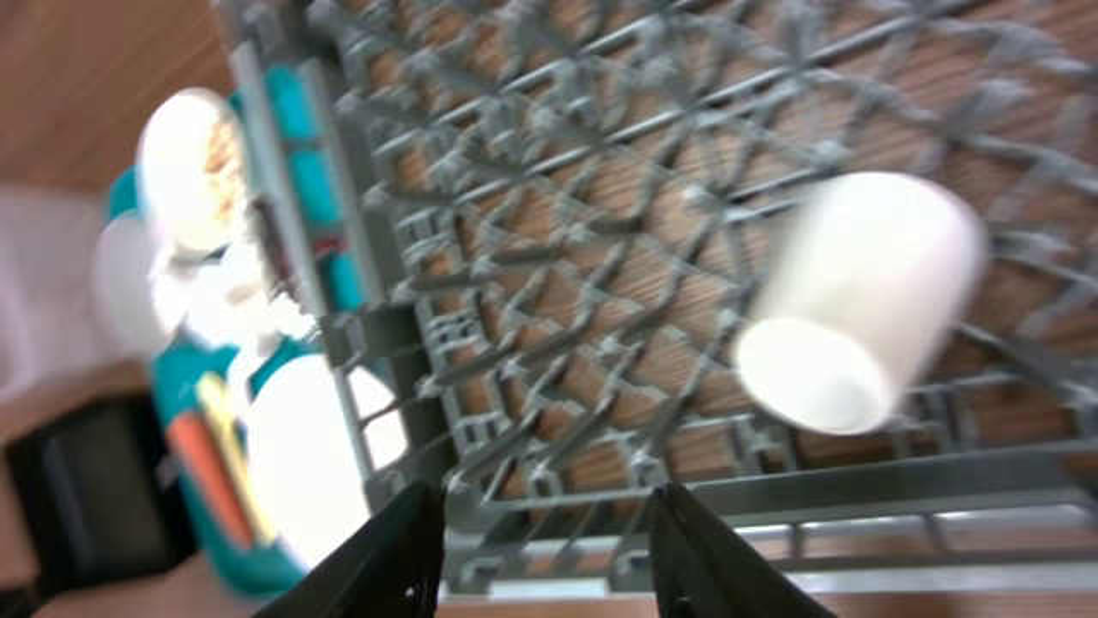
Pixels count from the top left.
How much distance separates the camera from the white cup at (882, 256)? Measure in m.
0.194 m.
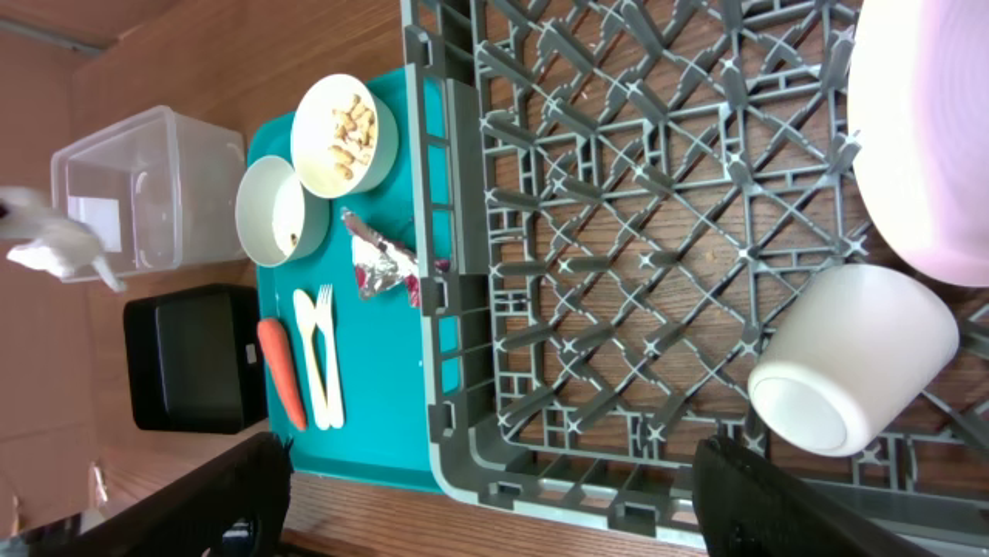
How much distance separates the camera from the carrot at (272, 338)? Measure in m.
0.580 m.
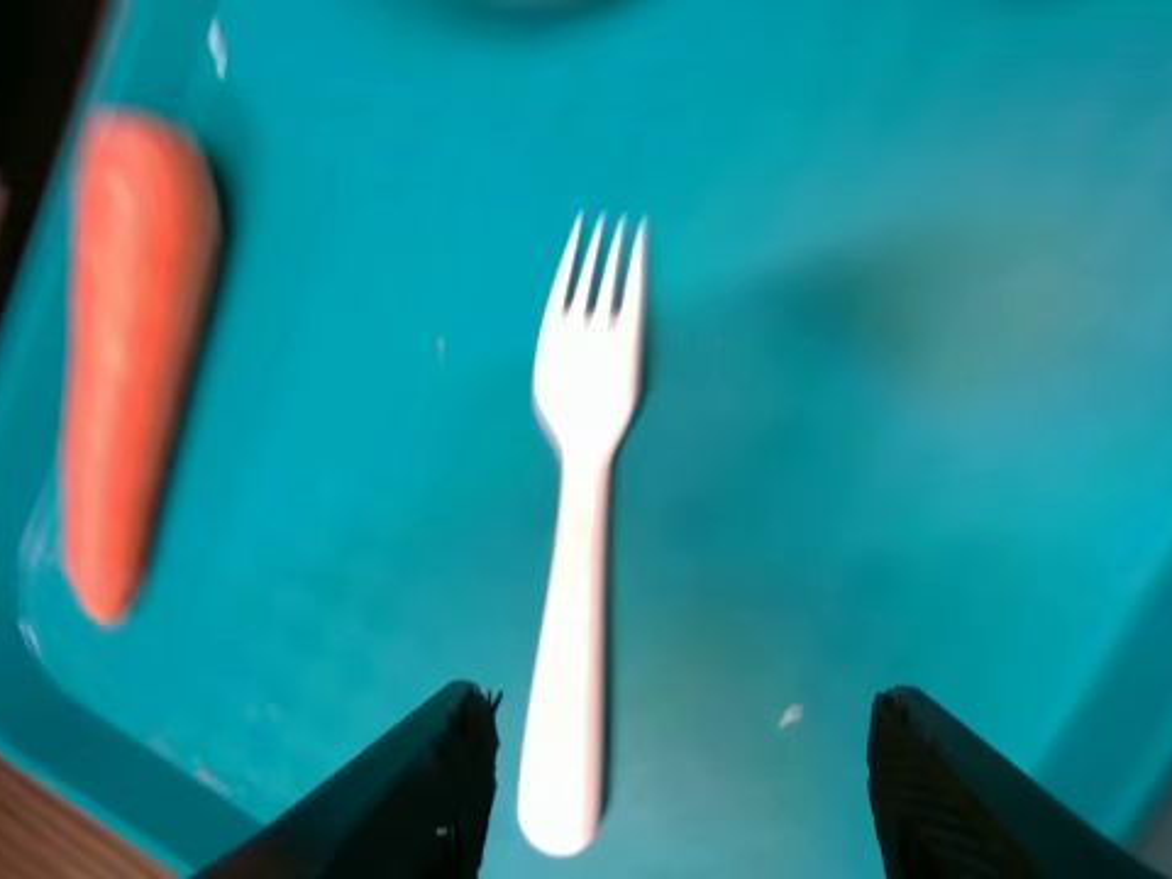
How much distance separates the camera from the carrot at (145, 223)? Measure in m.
0.188 m.
